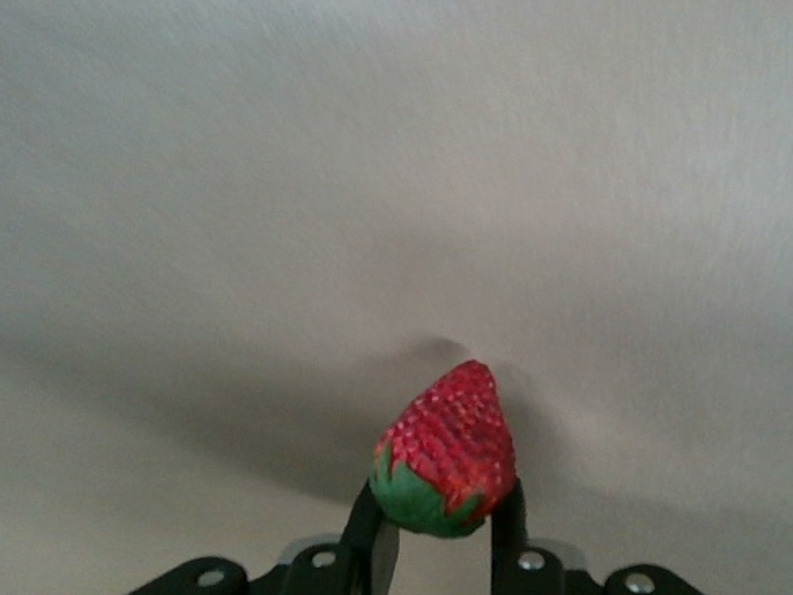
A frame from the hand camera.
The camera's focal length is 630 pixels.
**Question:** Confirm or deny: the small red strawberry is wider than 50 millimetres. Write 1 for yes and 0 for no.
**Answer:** 0

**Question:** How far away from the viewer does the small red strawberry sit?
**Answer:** 127 millimetres

